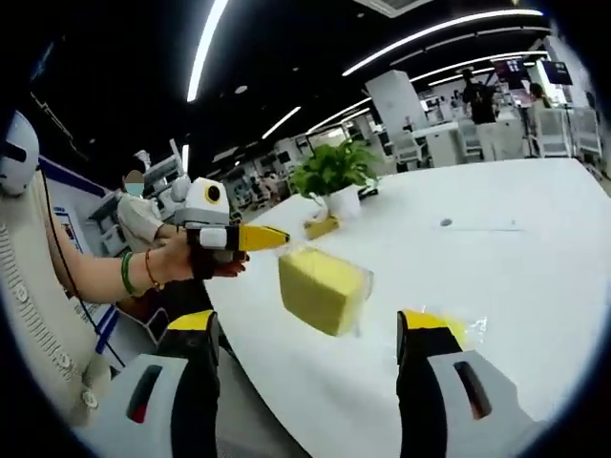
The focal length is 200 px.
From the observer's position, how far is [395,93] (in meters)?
4.193

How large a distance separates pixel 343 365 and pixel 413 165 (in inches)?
136.59

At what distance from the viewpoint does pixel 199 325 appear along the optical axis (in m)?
0.085

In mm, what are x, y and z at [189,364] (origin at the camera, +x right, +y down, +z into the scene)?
(-47, 55, 56)

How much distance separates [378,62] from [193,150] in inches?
202.52

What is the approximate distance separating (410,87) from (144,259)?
626.3 cm

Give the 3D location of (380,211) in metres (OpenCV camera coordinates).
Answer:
(0.291, -0.058, 0.759)

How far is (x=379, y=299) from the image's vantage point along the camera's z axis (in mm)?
373

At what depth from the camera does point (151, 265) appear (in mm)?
238

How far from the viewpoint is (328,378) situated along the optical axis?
256mm

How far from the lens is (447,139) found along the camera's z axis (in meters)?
2.229

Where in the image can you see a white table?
(535, 258)

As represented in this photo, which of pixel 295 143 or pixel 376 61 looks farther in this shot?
pixel 295 143

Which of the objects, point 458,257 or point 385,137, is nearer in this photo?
point 458,257

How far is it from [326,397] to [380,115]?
5.920 meters

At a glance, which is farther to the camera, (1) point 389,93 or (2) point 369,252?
(1) point 389,93

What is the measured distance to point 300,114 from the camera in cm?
513.6

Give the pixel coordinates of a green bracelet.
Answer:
(125, 273)

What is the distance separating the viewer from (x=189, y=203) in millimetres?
237
